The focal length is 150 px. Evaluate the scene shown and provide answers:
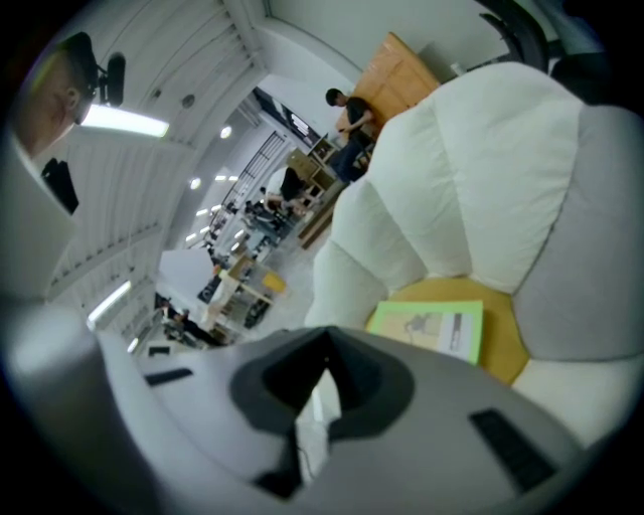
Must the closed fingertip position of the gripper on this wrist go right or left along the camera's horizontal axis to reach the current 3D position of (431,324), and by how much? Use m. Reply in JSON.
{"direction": "right", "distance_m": 0.210}

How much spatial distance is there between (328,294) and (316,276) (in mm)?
92

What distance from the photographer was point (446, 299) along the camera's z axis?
0.946 feet

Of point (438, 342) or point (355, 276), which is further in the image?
point (355, 276)

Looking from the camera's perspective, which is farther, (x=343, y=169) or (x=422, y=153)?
(x=343, y=169)

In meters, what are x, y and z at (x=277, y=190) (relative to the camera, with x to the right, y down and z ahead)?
(-0.848, -1.118, 2.515)

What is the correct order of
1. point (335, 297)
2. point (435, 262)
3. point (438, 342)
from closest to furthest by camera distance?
point (438, 342) → point (435, 262) → point (335, 297)

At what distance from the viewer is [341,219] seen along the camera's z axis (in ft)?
1.539

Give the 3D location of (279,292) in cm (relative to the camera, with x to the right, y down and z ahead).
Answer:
(-68.6, 58.7, 218.4)

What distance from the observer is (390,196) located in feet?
1.106

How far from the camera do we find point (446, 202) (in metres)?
0.229

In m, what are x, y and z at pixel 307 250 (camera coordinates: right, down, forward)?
(-0.278, -0.037, 2.400)

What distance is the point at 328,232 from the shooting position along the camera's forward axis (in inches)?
86.21

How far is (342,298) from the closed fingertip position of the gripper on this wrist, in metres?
0.354

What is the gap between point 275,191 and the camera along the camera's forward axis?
8.343ft

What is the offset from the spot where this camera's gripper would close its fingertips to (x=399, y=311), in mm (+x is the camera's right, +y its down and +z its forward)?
(179, 80, 207)

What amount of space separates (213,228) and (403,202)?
474.0 centimetres

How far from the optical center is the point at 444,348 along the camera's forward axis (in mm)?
193

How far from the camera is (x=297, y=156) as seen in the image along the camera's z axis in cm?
287.9

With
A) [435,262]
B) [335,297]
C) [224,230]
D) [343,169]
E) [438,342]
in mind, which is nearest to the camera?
[438,342]

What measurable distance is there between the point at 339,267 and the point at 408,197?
28.6cm

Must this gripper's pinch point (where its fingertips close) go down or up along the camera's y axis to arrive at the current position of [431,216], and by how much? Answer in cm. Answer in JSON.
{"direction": "up", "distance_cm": 12.7}

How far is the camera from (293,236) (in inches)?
129.37

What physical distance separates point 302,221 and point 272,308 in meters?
1.823

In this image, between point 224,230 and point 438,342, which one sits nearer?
point 438,342

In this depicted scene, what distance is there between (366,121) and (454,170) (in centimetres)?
170.8

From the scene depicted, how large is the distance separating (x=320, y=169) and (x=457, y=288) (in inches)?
128.76
